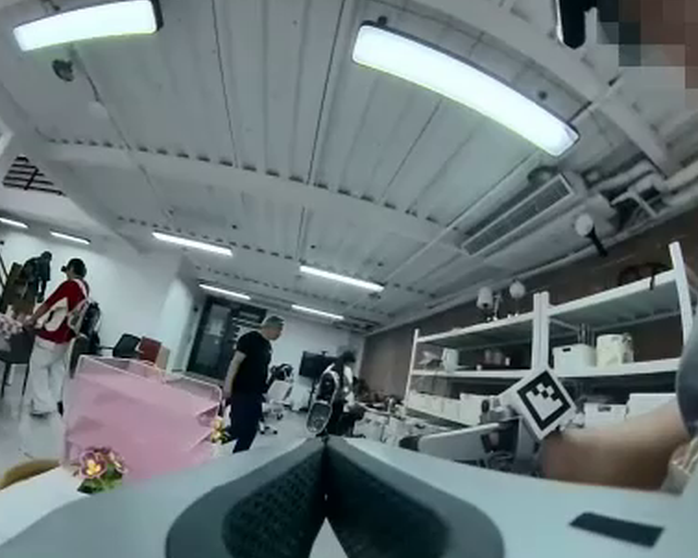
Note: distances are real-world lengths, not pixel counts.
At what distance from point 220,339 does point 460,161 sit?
189.82 inches

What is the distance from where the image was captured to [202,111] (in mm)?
1949

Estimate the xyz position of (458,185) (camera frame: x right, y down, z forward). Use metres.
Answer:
(0.946, -0.813, 2.314)

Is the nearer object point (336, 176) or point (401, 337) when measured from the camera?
point (336, 176)

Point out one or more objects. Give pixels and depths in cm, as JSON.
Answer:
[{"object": "organizer", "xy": [133, 420], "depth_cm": 45.9}]

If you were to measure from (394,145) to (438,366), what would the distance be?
2.334m

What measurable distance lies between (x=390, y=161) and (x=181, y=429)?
229.1 cm

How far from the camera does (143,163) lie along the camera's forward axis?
2.375 m

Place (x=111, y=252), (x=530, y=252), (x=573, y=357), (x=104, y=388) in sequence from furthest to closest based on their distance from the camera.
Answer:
(x=111, y=252)
(x=530, y=252)
(x=573, y=357)
(x=104, y=388)

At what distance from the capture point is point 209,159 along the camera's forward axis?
2.506 meters

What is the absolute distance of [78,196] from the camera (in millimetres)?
2963

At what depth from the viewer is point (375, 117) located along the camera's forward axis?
1.862 meters

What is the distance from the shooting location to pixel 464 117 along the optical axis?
169.7 centimetres

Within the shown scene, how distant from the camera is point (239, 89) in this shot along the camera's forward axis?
1748mm

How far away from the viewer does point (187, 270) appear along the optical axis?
4.935 metres

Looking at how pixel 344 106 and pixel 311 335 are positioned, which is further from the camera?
pixel 311 335

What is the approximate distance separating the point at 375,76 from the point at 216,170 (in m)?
1.752

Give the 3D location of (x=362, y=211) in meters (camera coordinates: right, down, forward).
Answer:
(0.140, -0.671, 2.756)
